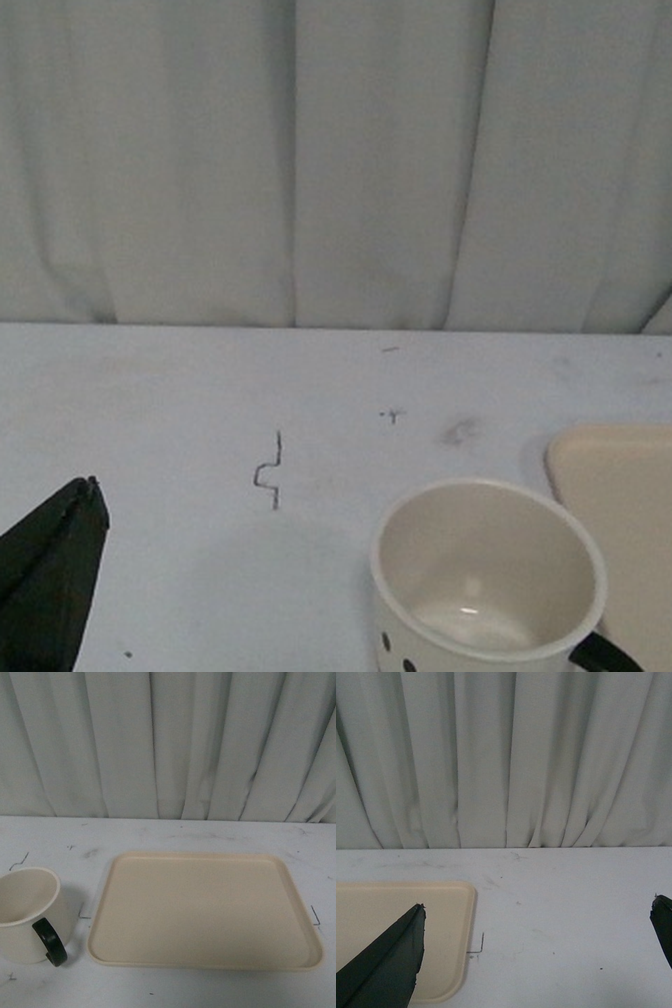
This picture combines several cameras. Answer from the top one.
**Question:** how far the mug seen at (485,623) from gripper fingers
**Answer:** approx. 12.5 inches

